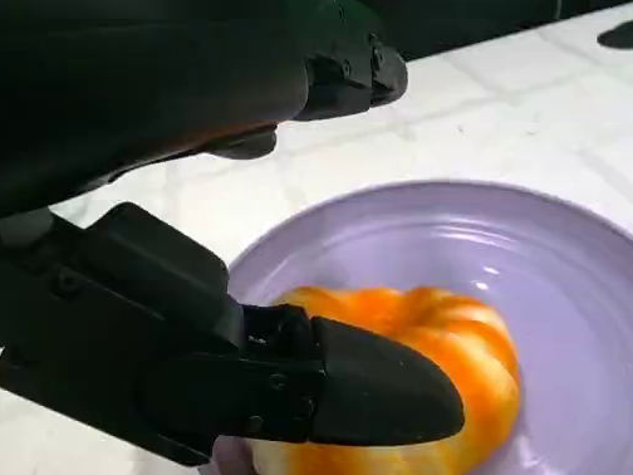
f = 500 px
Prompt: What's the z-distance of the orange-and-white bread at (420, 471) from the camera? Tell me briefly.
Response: Looks like 14.5 cm.

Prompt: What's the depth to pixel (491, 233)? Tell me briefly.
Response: About 25.7 cm.

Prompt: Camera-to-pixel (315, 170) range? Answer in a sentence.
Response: Pixel (315, 170) sits about 36.1 cm away.

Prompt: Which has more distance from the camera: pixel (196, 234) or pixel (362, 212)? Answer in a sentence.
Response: It's pixel (196, 234).

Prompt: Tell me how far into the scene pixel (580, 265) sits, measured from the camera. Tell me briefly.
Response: About 22.5 cm.

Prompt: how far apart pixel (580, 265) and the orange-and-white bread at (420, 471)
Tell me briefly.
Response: About 13.3 cm apart.

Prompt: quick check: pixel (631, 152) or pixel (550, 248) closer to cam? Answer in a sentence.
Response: I'd say pixel (550, 248).

